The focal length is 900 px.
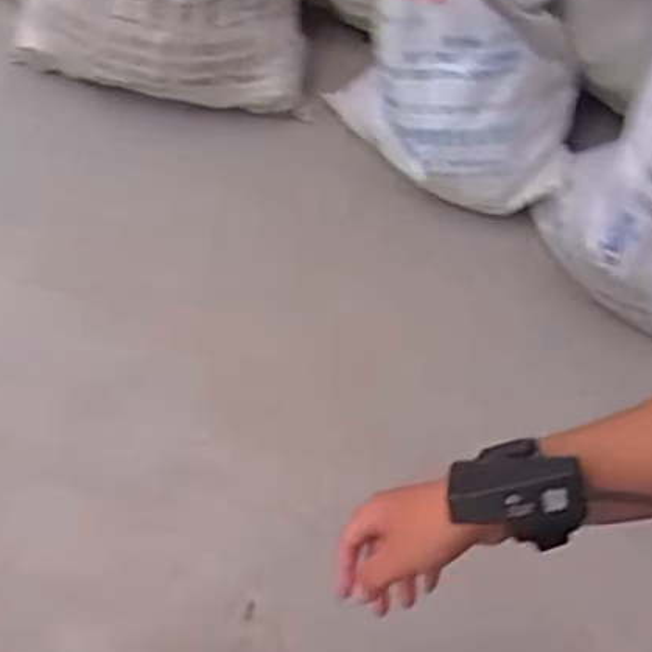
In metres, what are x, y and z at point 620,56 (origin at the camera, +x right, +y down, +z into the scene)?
(0.498, -0.456, 1.506)

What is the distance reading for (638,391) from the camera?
4.638 feet

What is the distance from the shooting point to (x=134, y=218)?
5.335ft

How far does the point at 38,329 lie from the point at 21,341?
79mm

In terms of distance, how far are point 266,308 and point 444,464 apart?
39.8cm

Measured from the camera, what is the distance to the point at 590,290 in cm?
145.3

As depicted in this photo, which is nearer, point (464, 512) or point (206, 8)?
point (464, 512)

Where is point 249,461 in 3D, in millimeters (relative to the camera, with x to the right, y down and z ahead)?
(-120, 211, 1444)

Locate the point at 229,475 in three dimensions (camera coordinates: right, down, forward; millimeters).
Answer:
(-150, 230, 1427)

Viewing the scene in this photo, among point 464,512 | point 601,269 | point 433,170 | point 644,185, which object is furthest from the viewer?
point 433,170

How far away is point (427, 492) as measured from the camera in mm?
568

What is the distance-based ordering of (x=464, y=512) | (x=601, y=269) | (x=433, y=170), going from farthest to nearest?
1. (x=433, y=170)
2. (x=601, y=269)
3. (x=464, y=512)

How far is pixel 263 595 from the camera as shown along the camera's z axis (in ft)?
4.51

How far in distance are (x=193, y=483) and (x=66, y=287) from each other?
0.43 meters

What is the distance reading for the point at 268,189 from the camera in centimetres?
162.1

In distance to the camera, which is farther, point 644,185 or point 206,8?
point 206,8

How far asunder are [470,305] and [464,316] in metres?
0.02

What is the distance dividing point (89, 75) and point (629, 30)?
3.118 feet

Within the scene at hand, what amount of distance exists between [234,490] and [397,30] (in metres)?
0.77

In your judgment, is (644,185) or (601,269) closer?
(644,185)

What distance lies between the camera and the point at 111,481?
1371 millimetres

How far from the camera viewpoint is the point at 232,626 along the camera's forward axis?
53.15 inches

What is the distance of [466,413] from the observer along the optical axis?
1484 millimetres
